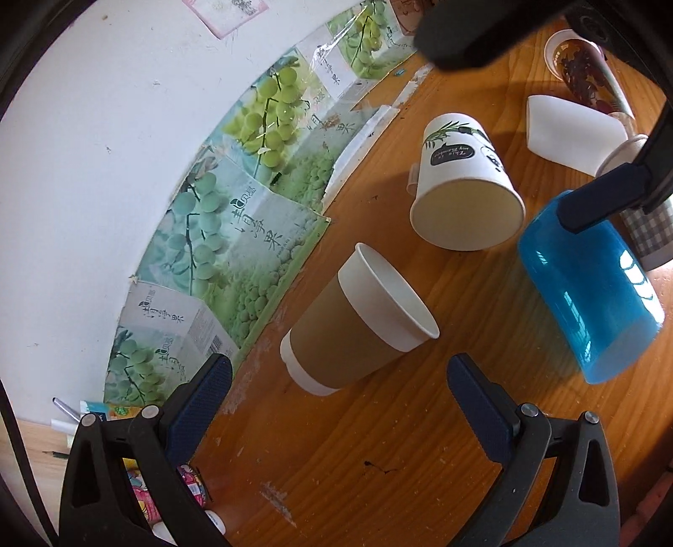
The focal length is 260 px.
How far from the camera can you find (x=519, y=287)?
14.7cm

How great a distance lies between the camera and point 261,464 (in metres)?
0.197

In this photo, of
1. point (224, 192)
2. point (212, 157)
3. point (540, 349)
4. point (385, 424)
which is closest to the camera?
point (540, 349)

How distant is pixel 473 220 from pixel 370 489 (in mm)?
204

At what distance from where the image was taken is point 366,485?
15.3 cm

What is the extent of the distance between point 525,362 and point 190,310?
1.114 feet

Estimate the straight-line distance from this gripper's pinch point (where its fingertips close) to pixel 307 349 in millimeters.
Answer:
22

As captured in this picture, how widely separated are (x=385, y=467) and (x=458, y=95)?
14.24 inches

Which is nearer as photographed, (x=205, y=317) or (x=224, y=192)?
(x=224, y=192)

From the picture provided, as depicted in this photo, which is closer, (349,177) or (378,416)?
(378,416)

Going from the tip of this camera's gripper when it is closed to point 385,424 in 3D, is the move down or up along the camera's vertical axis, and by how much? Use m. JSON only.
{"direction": "down", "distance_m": 0.068}

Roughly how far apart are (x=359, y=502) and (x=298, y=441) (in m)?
0.075

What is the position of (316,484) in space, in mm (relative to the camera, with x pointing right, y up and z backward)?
(-17, -171, -169)

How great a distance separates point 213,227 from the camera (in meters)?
0.260

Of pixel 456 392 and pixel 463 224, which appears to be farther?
pixel 463 224

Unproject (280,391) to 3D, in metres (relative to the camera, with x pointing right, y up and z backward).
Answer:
(-0.050, -0.097, -0.210)

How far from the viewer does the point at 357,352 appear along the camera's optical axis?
0.131 metres

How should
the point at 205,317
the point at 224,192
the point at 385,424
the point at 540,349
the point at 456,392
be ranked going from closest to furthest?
the point at 456,392
the point at 540,349
the point at 385,424
the point at 224,192
the point at 205,317

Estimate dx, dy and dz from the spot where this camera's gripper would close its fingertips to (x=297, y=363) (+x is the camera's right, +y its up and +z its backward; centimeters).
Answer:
(-2.4, -1.4, -1.8)

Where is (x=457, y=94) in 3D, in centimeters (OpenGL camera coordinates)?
(13.4, 20.8, -20.9)

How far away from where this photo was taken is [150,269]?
22.1 centimetres

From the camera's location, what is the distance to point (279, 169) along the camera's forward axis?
0.286 m

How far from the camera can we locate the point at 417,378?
0.164m

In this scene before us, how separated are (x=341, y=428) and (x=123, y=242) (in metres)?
0.259

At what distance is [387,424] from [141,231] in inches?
10.83

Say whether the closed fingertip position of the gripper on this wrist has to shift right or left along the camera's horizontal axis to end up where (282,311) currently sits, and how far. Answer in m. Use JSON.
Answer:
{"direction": "left", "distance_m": 0.050}

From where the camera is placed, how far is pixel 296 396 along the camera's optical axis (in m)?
0.201
